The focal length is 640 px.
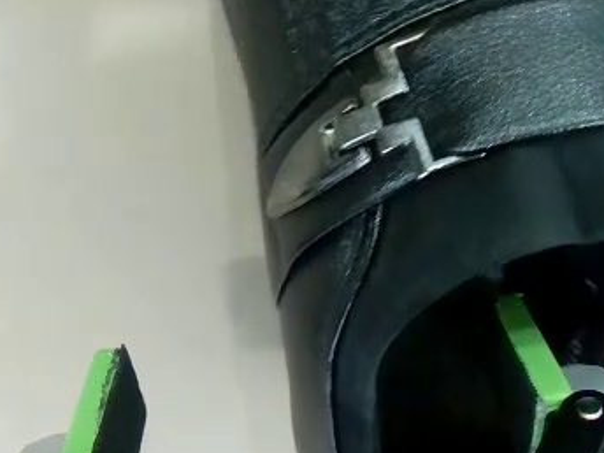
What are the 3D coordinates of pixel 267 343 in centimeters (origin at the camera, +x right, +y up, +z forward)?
(-1.0, -3.8, 20.3)

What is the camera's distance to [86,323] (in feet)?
0.61

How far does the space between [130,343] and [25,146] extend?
0.07 m

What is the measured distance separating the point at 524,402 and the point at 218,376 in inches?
4.64

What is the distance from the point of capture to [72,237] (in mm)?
173

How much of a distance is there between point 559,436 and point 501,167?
43mm

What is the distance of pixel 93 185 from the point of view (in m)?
0.17

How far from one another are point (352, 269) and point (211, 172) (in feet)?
0.27

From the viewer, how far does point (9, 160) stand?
0.16 metres

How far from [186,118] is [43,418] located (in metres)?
0.11

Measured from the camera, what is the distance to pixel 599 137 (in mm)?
87

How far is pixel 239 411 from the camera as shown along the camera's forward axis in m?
0.21

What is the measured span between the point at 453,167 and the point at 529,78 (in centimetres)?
1.8

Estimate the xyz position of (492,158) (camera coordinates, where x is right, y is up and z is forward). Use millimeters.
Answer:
(28, 9, 90)

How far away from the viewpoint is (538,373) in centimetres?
10.8

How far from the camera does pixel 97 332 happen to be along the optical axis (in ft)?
0.61

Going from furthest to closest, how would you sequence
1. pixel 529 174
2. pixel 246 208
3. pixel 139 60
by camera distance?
pixel 246 208, pixel 139 60, pixel 529 174

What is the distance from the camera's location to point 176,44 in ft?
0.52

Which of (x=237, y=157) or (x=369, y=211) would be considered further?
(x=237, y=157)

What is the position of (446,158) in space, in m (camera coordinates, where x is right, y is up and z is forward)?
(0.022, 0.010, 0.093)

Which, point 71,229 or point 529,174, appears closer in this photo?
point 529,174

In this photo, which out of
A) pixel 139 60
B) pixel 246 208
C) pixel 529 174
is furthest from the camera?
pixel 246 208
